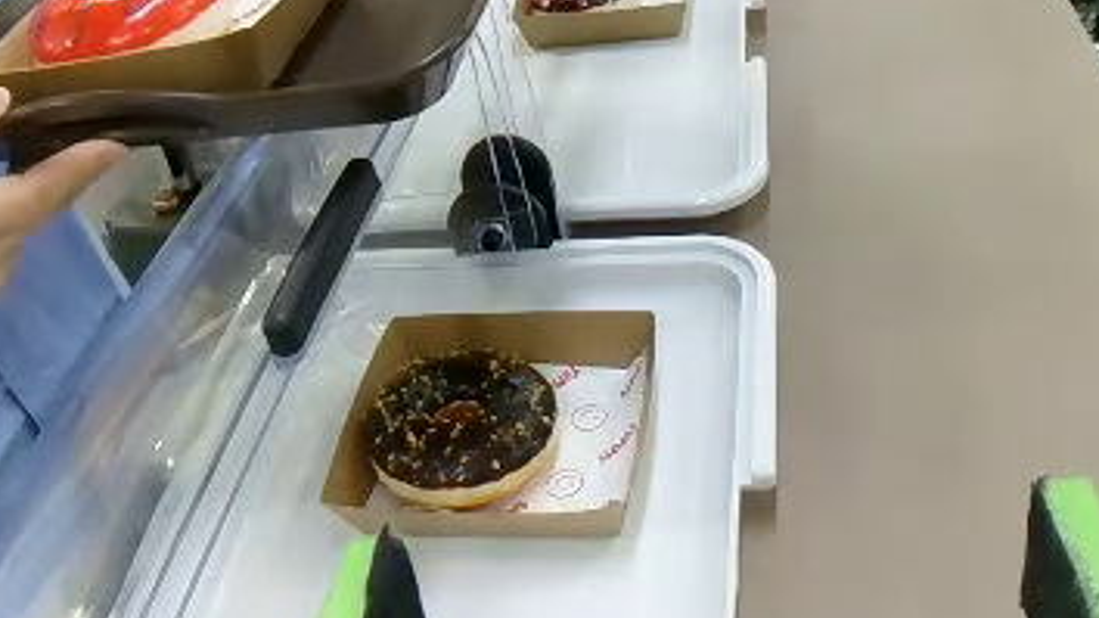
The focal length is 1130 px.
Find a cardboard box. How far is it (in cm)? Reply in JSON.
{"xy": [582, 340], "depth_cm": 57.1}
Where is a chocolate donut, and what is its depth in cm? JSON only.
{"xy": [457, 420], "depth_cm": 52.2}
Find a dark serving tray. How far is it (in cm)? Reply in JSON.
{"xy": [411, 1], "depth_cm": 47.1}
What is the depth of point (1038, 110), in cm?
74.1
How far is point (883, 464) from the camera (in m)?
0.506
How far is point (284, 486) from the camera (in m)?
0.530
